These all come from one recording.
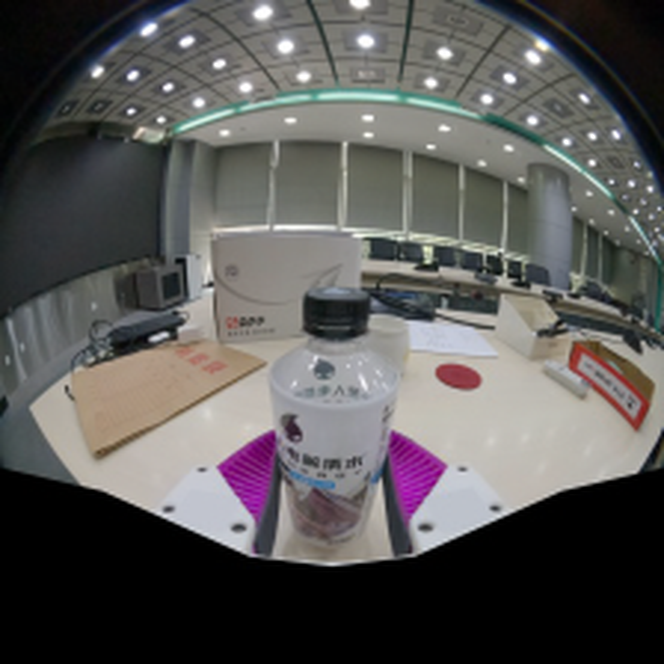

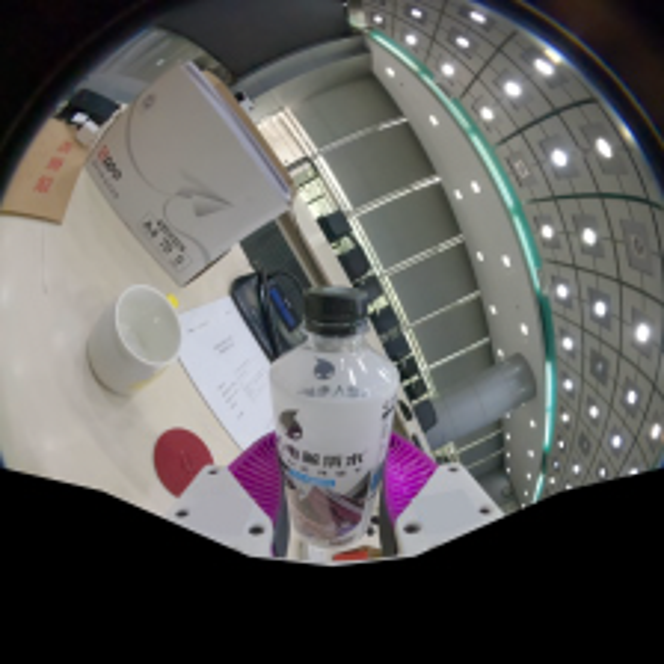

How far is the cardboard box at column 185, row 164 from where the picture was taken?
23 centimetres.
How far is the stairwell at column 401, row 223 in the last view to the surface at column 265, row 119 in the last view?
350 centimetres.
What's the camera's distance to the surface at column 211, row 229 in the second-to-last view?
461 centimetres.
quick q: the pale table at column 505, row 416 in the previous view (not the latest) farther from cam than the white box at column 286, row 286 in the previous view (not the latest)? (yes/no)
No.
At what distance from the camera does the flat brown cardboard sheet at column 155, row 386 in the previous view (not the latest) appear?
33 centimetres.
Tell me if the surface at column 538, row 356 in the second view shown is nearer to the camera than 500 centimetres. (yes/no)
Yes.
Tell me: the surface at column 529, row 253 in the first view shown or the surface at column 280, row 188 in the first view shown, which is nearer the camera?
The surface at column 529, row 253 in the first view shown.
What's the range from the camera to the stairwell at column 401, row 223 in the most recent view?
463 centimetres.
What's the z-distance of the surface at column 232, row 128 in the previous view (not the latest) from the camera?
319 centimetres.
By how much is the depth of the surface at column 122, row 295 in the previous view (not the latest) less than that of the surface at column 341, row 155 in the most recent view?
98 centimetres.
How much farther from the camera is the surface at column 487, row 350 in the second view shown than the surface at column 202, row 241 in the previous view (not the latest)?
140 centimetres.
